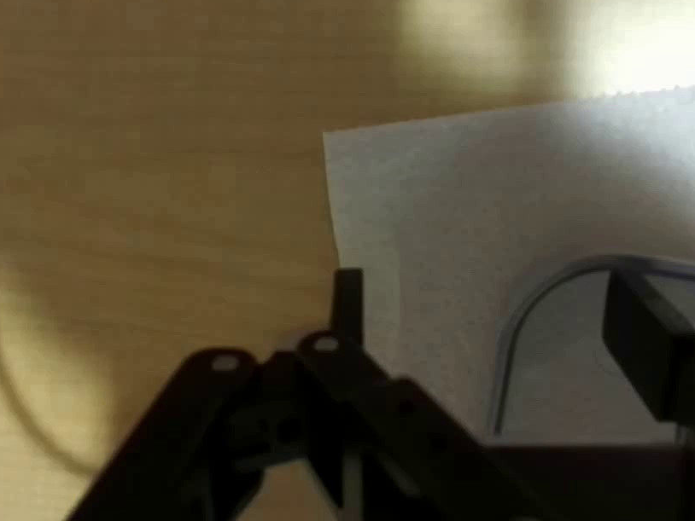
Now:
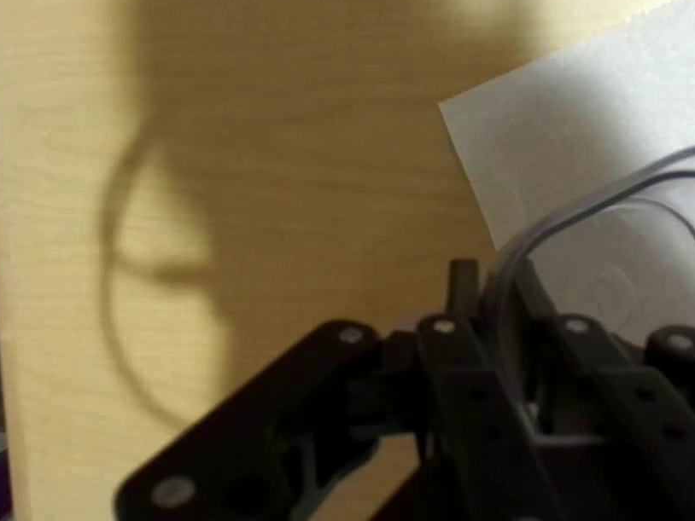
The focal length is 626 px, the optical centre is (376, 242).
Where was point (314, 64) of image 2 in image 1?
[147, 85]
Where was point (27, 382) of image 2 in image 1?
out of view
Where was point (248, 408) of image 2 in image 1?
on the gripper
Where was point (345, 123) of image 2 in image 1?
[188, 174]
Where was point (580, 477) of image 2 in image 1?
on the gripper
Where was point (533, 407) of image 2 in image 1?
on the gripper
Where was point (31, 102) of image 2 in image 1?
out of view
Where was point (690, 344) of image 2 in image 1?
on the gripper
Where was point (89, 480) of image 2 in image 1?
out of view
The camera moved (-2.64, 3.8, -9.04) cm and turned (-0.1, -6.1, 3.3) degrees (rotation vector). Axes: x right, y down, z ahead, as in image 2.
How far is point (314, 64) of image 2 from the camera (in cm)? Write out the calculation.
Match in image 1: (147, 85)
Lens distortion: small
With the camera's turn undone = (147, 85) rotated by (0.1, 6.1, -3.3) degrees = (212, 100)
Shift in x = 212 - 314 = -102 px
Pixels from centre = 212 - 376 = -164 px
Depth = (focal length * move right - pixels from centre * move ahead) / shift = (626 * (-2.64) - (-164) * (-9.04)) / (-102) = (-1652.64 - 1482.56) / (-102) = -3135.2 / (-102) = 30.7 cm
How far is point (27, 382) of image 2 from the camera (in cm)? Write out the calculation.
Match in image 1: out of view, so can't triangulate
Depth by eye ~ 37.3 cm
